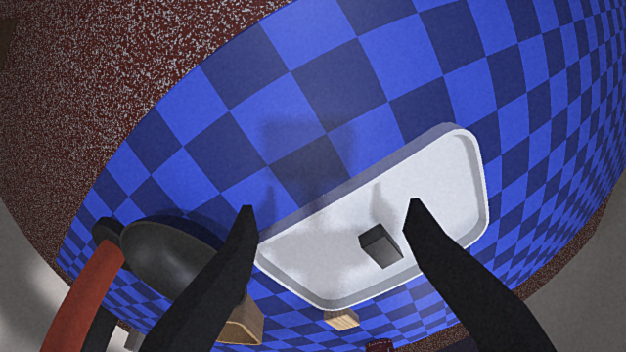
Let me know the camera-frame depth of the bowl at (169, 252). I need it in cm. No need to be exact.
Close to 23 cm.

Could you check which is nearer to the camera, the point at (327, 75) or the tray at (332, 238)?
The point at (327, 75) is closer.

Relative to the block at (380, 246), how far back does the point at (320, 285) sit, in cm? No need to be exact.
6 cm farther.

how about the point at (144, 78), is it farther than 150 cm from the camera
No.

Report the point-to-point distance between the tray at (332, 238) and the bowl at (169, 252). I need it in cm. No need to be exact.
It's about 20 cm.

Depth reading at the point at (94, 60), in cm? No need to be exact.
Close to 59 cm.

